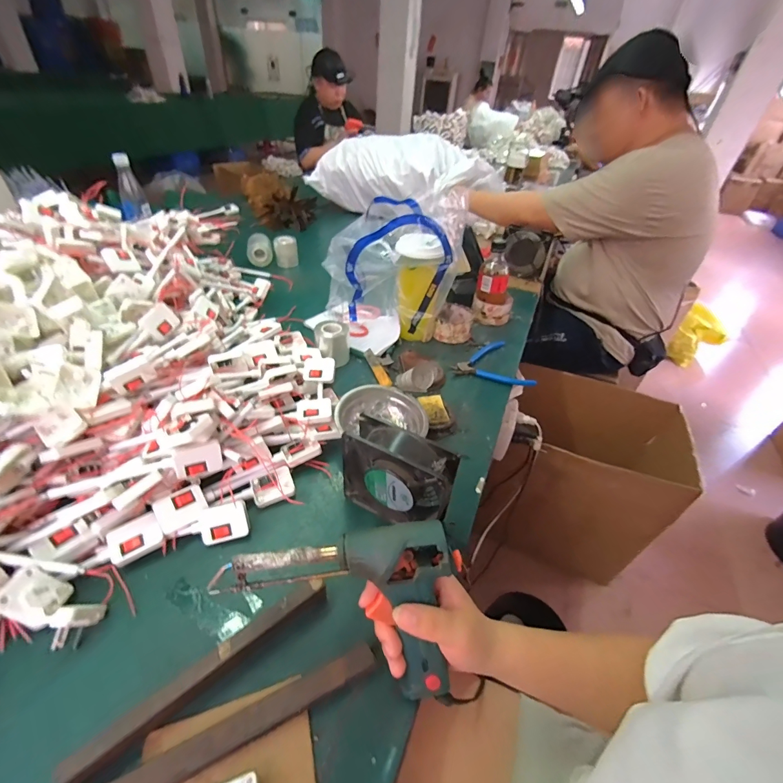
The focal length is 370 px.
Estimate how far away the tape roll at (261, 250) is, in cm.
98.7
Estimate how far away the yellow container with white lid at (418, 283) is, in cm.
70.3
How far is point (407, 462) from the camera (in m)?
0.388
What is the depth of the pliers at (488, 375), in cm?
68.1
